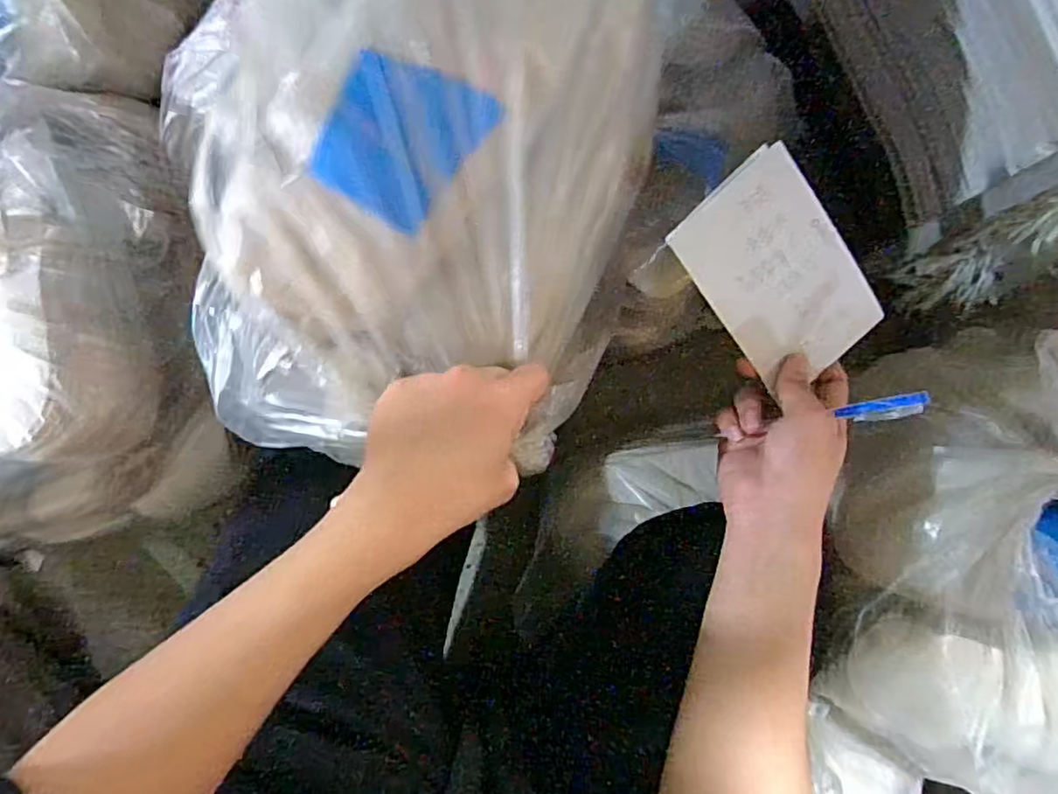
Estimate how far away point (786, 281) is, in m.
0.421
